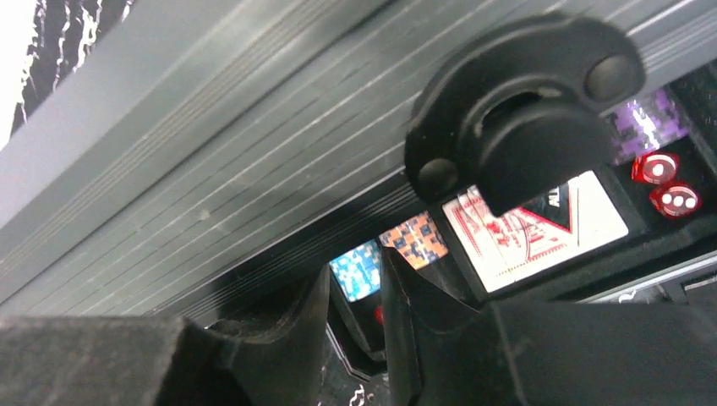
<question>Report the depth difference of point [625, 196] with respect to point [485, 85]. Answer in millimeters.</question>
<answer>151 mm, approximately.</answer>
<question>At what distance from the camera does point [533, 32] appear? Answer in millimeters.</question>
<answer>Looks like 62 mm.</answer>
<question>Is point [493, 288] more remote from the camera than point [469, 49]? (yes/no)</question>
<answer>Yes</answer>
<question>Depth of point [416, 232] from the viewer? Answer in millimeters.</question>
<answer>246 mm or so.</answer>
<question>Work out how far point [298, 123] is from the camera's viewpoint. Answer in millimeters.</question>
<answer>74 mm, roughly.</answer>
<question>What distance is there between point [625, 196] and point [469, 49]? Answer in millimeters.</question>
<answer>That's roughly 209 mm.</answer>
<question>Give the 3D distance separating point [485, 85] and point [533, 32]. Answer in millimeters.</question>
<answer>They're about 11 mm apart.</answer>
